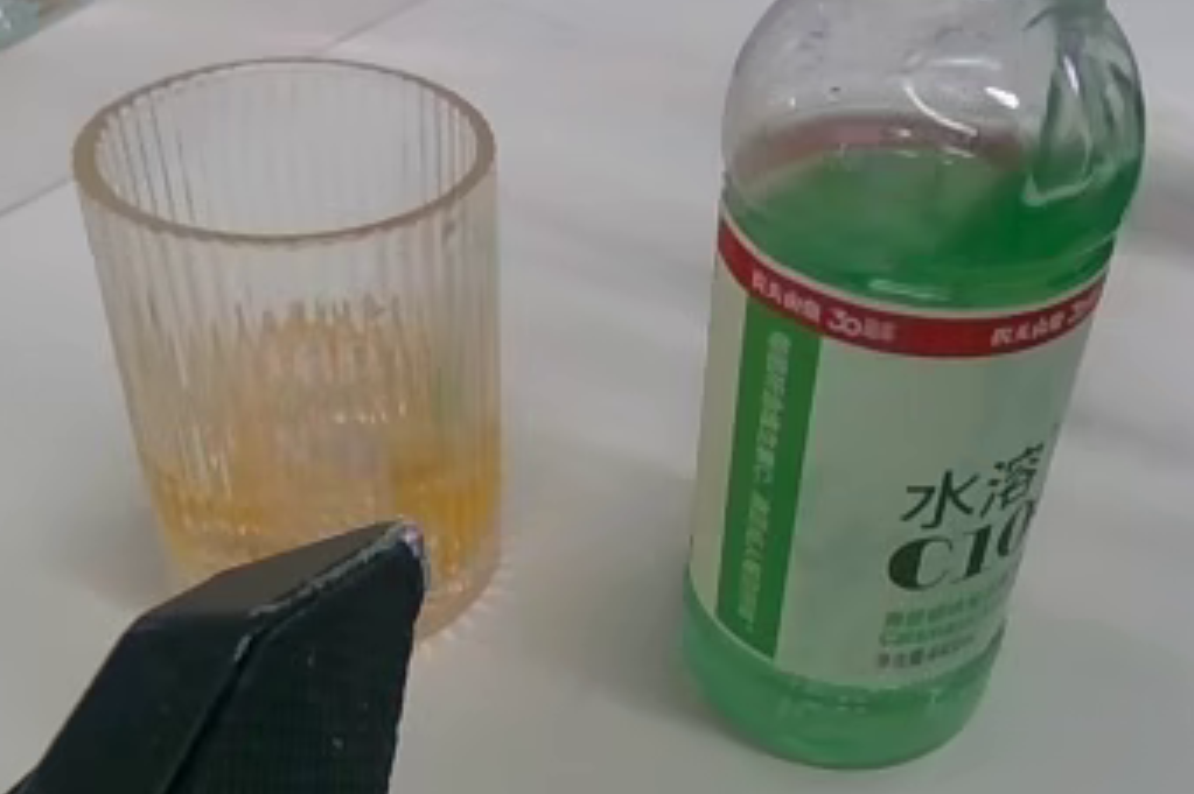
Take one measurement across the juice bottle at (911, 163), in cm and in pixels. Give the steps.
True span: about 5.9 cm
Edge pixels: (726, 144), (1136, 188)
Apparent span = sqrt((1136 - 726)^2 + (188 - 144)^2) = 412 px
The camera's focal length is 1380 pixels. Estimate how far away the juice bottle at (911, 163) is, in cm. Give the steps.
Distance = focal length * true span / apparent span = 1380 * 5.9 / 412 = 19.8 cm
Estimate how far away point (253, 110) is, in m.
0.257
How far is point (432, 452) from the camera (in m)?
0.255
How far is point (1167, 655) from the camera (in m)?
0.284
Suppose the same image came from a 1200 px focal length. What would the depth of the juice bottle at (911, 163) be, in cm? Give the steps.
Distance = focal length * true span / apparent span = 1200 * 5.9 / 412 = 17.2 cm
